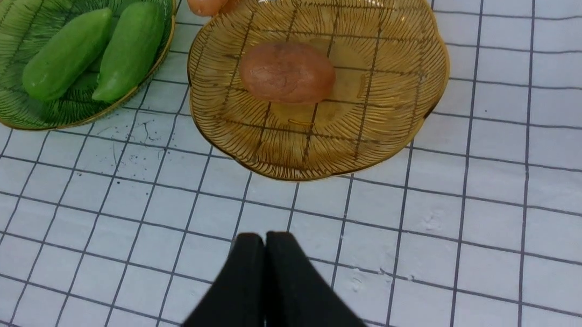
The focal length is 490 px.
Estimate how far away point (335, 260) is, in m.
0.428
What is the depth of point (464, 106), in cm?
46.2
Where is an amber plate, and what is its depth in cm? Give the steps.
Position in the image: (410, 75)
Edges: (189, 104), (442, 39)
Size in pixels = sqrt((442 - 189)**2 + (104 - 39)**2) = 261 px
True size ~ 24.8 cm
Depth = focal length * true size / size in pixels = 490 * 24.8 / 261 = 46.6 cm
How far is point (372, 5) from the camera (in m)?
0.509
